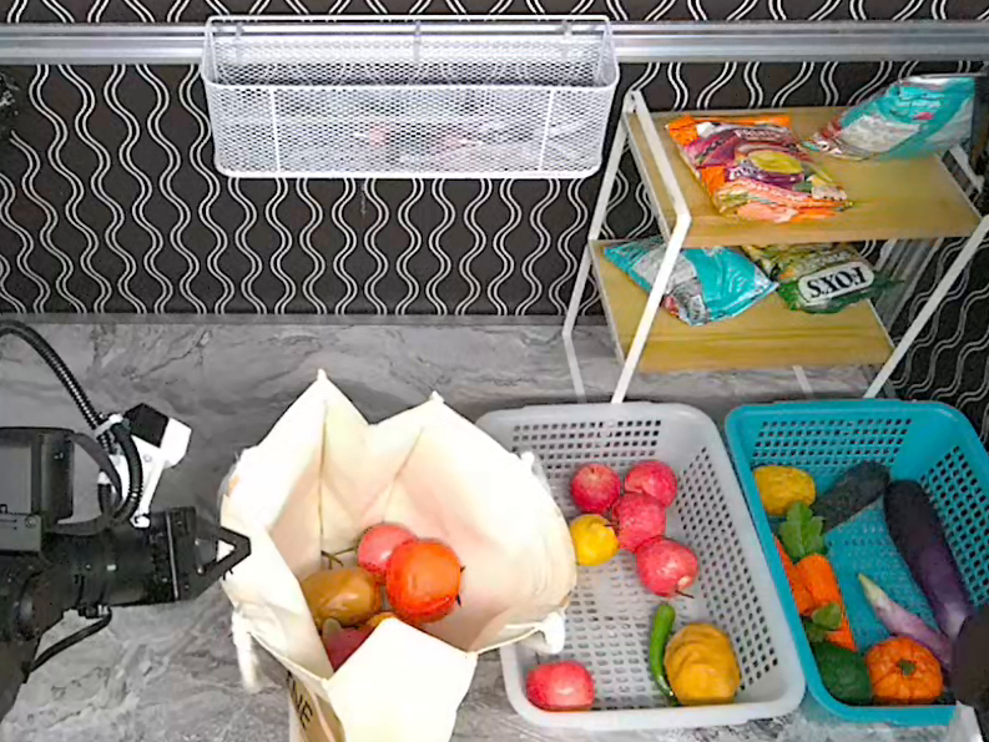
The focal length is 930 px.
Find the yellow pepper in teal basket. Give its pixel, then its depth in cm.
(780, 488), 100.5 cm
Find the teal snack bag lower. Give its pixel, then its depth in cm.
(694, 286), 100.7 cm
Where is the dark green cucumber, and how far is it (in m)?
(846, 494), 1.021 m
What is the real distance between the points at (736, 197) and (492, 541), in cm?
37.4
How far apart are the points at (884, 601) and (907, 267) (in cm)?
45.4
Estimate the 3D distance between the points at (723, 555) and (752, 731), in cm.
16.8
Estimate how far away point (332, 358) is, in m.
1.20
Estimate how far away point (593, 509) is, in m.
1.00
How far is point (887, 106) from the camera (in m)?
0.78
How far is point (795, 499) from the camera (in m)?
1.01
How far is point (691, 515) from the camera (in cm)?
99.9
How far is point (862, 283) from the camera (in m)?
1.02
